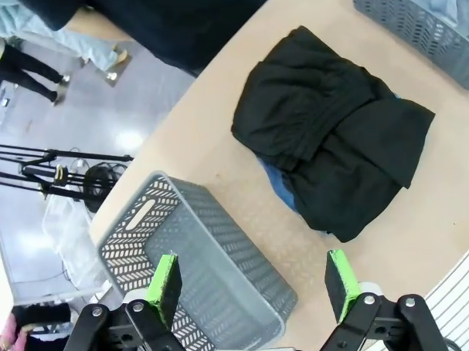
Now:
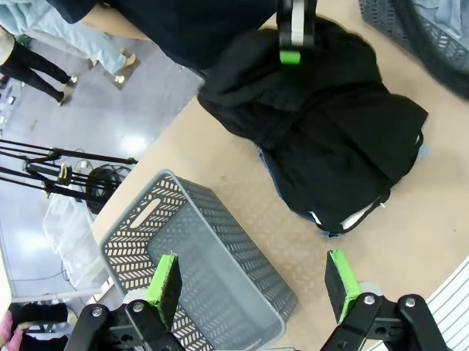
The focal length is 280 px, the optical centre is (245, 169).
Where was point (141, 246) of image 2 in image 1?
[139, 247]
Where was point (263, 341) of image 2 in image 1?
[262, 340]
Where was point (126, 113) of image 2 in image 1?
[120, 110]
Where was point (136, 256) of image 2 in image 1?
[133, 257]
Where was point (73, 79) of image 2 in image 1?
[66, 78]
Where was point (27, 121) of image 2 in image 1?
[22, 122]
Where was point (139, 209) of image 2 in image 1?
[134, 211]
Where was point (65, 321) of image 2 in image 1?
[68, 321]
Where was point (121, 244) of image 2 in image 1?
[118, 246]
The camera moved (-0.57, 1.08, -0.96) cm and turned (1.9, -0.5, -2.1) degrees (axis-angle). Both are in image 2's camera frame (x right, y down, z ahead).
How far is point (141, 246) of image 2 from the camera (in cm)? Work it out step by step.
In image 1: (139, 247)
Lens distortion: too large to triangulate
Depth by eye ≈ 54.9 cm
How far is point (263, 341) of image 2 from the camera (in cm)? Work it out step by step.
In image 1: (262, 340)
Lens distortion: too large to triangulate
Depth by eye ≈ 34.1 cm
